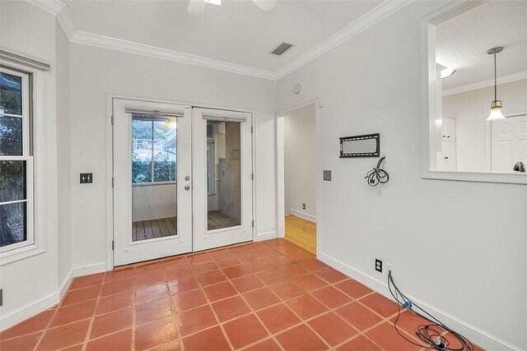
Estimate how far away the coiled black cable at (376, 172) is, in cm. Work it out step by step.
Edges: (380, 157), (385, 183)
Real size ≈ 25.9 cm
Apparent size = √((385 − 380)² + (183 − 157)²) = 26 px
Focal length ≈ 240 px
Depth = focal length × real size ÷ apparent size = 240 × 25.9 ÷ 26 = 239.1 cm
